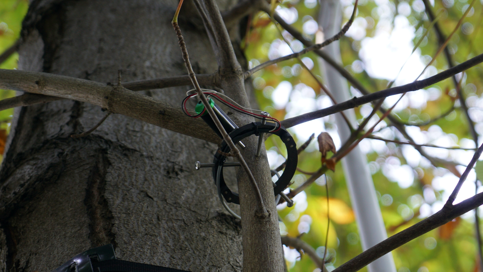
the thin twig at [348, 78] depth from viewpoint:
770 mm
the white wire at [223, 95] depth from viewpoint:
412 mm
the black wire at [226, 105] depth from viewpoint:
437 mm
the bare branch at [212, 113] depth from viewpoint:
332 mm
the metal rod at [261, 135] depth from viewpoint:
391 mm
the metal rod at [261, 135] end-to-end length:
45 mm
